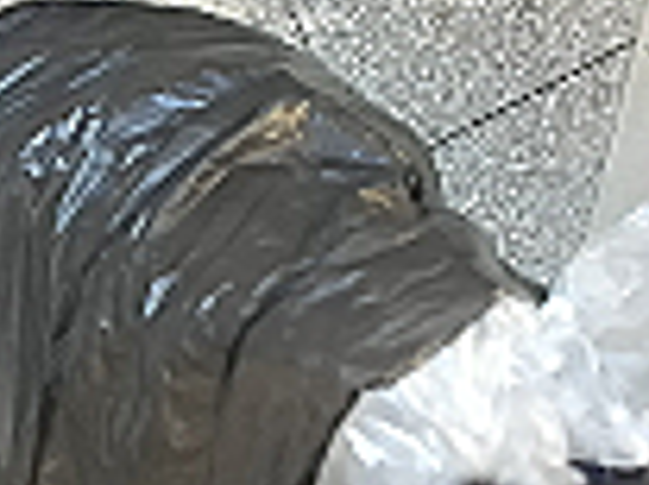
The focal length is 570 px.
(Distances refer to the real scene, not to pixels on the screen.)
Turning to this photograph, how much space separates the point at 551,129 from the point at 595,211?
168 millimetres

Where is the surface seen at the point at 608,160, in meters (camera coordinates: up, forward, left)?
(0.151, 1.073, -0.516)

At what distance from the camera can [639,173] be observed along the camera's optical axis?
1092mm

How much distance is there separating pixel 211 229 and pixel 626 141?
112.2 centimetres

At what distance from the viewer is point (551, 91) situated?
41.15 inches

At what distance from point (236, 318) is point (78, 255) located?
0.05 m

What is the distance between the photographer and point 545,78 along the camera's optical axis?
104.4 centimetres

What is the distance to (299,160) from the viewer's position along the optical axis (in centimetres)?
16.4

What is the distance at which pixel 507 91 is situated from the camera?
1020mm

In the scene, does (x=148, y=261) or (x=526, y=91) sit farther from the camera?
(x=526, y=91)

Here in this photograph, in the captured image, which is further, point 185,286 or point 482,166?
point 482,166

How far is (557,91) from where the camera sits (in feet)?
3.44

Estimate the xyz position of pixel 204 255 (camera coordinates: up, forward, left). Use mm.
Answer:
(-3, 146, 31)

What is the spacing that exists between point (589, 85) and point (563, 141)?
0.12 metres

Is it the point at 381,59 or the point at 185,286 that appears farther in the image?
the point at 381,59

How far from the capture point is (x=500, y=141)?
1010 millimetres

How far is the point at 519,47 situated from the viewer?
1031 mm

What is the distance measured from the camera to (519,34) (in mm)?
1032

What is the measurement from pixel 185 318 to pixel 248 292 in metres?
0.02

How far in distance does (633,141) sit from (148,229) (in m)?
1.14

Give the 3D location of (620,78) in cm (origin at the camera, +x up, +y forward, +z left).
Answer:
(30.7, 109.2, -55.0)
